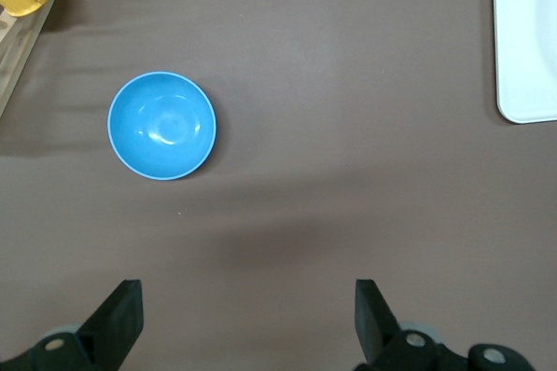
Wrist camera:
Input: In the gripper frame, where vertically is the round blue bowl at (162, 125) compared with the gripper's line of pointing (mm)? Answer in a sentence.
Output: In the wrist view, the vertical jog that puts the tool tip in line with the round blue bowl at (162, 125) is 69 millimeters up.
Input: From the wrist camera view, is the round blue bowl at (162, 125) on the gripper's left side? Return a boolean.
Output: true
Input: How far in front of the end effector tip, along its axis, is the round blue bowl at (162, 125) (mm)? Answer in a sentence.
Output: The forward offset of the round blue bowl at (162, 125) from the gripper's fingertips along the gripper's axis is 329 millimeters.
